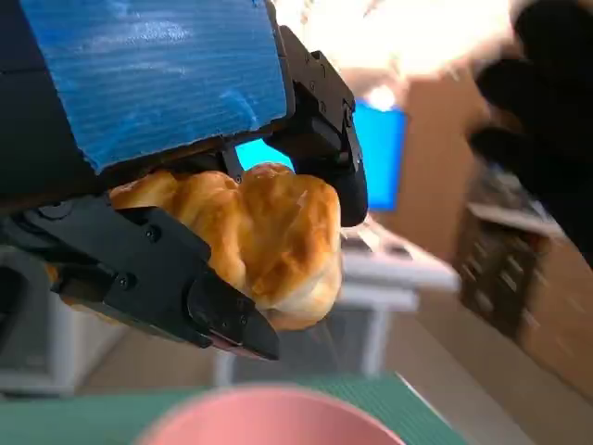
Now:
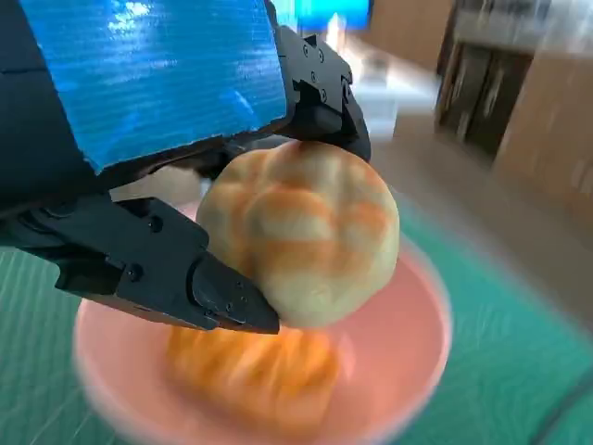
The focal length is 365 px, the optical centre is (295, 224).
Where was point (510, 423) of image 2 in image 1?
out of view
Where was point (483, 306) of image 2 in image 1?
out of view
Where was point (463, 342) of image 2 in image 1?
out of view
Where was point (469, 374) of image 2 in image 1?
out of view
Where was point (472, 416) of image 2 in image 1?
out of view
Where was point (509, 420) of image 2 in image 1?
out of view
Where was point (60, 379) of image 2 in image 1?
out of view
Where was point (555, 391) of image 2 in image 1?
out of view
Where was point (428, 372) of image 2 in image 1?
out of view
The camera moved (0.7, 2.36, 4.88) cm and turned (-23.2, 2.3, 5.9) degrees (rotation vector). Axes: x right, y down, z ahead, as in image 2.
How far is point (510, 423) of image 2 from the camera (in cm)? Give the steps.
In image 1: out of view, so can't triangulate
Depth ≈ 24.4 cm
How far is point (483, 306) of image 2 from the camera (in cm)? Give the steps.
In image 1: out of view, so can't triangulate
Depth ≈ 34.2 cm
